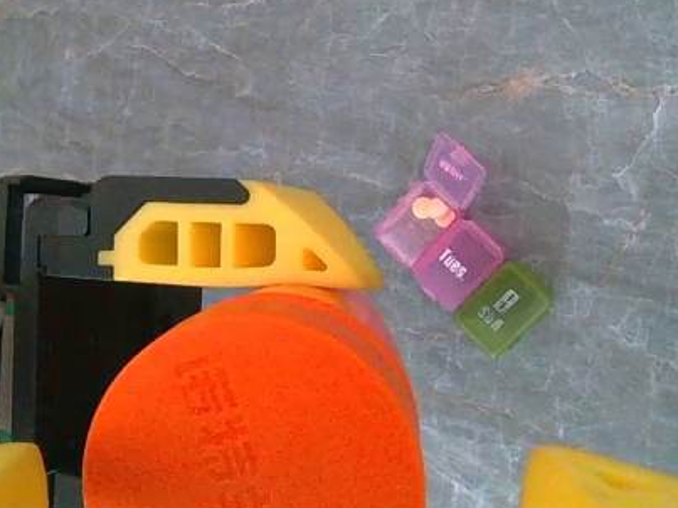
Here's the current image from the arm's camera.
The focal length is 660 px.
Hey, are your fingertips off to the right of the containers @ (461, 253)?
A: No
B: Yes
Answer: A: No
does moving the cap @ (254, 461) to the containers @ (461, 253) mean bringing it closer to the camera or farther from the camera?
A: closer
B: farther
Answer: B: farther
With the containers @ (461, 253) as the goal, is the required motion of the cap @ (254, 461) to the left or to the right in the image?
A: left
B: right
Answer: B: right
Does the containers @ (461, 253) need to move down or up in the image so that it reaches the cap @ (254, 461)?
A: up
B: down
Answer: B: down
